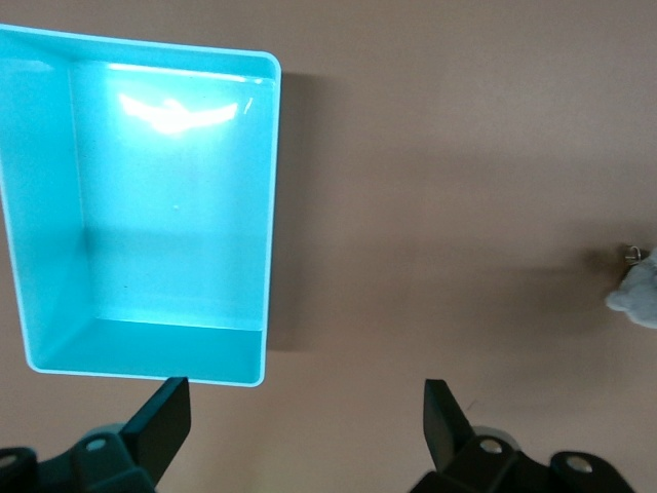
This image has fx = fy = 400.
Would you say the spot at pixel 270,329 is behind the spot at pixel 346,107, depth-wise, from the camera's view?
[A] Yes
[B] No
A
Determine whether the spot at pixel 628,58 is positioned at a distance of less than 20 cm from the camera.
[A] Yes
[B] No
B
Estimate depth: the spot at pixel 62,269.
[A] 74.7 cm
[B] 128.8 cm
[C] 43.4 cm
C
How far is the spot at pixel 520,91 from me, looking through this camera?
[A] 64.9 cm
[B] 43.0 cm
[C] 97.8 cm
B
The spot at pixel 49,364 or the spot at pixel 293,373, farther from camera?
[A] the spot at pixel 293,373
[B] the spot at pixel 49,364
A
